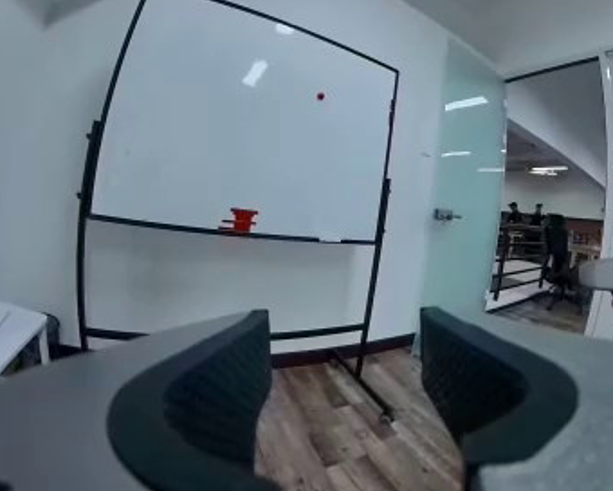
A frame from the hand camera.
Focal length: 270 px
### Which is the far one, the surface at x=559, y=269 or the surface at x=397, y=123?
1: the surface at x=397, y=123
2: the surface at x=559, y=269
2

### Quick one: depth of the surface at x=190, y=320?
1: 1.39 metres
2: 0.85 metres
1

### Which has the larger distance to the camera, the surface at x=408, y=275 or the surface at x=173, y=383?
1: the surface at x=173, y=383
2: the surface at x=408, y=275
2

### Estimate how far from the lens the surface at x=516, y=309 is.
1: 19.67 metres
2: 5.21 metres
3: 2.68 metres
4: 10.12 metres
3

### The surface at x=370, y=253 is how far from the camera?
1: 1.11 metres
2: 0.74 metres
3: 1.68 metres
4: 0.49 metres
3

